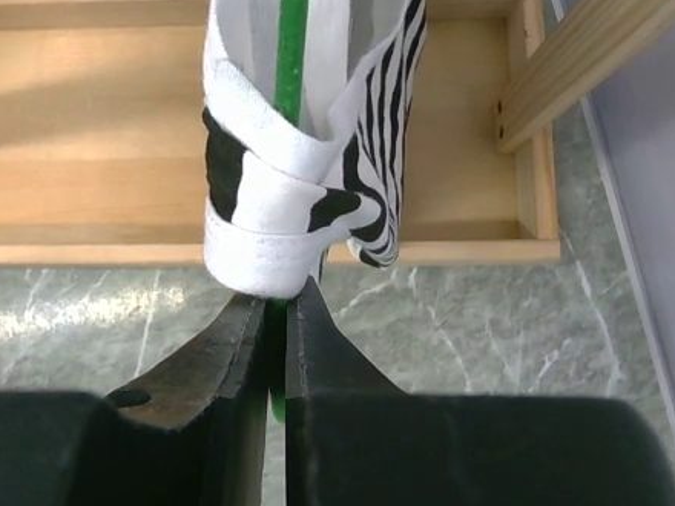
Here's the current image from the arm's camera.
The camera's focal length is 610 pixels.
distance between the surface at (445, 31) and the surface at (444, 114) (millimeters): 78
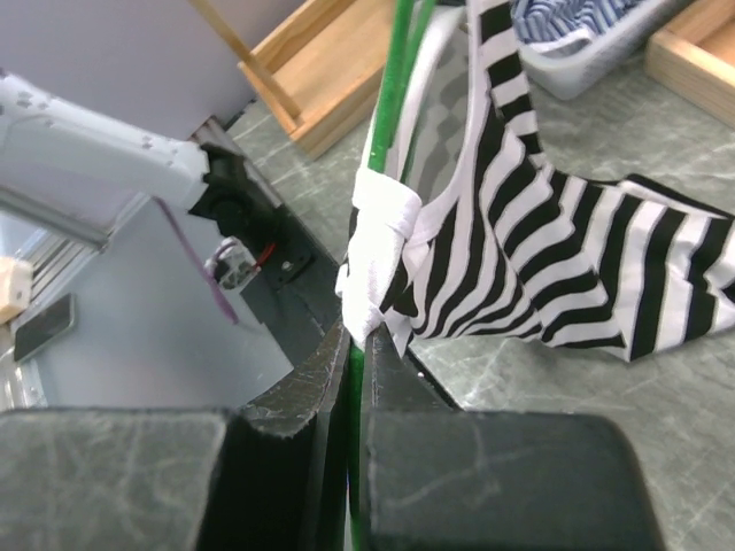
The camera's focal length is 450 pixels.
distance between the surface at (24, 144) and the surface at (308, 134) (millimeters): 327
